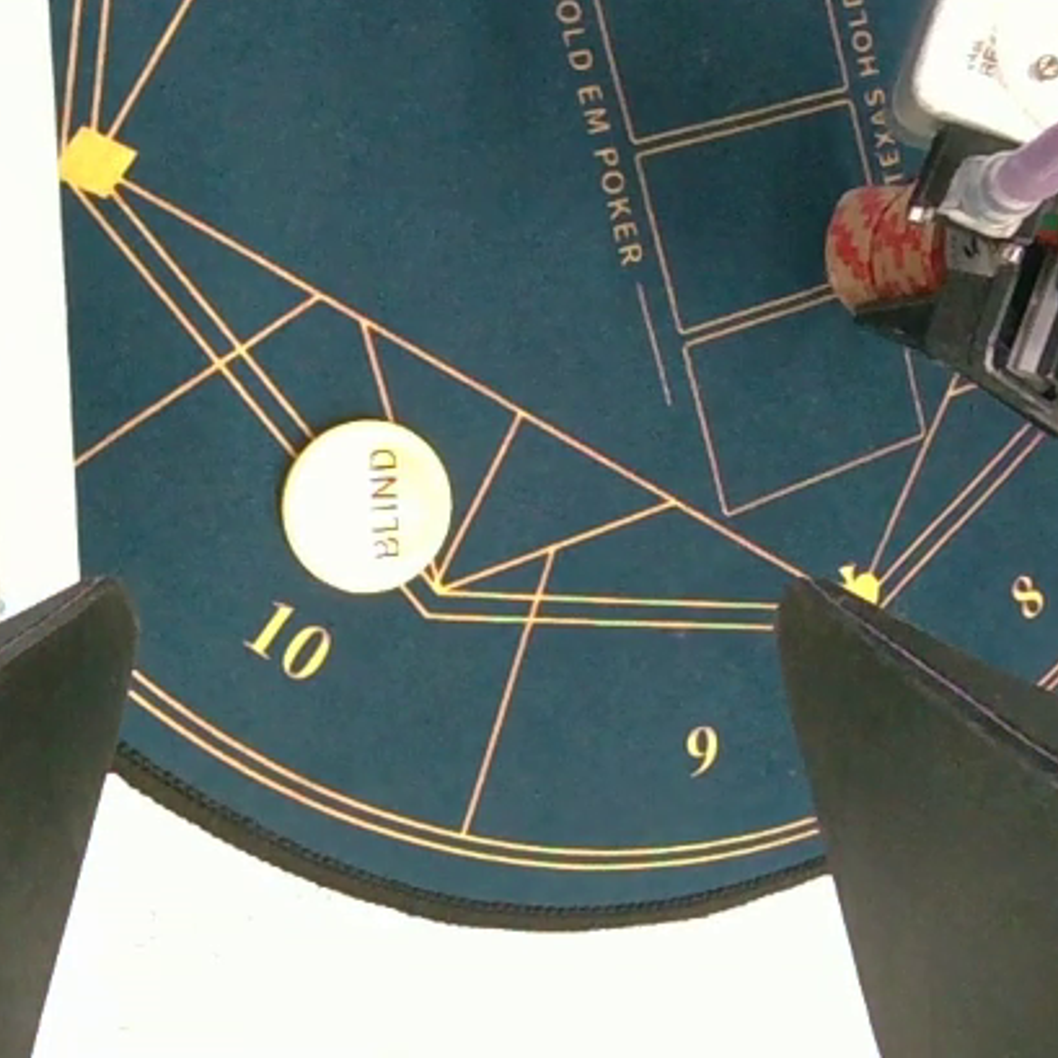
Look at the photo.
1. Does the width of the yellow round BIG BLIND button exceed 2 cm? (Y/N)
Y
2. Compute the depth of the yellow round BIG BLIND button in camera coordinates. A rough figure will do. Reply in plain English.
Looks like 33 cm.
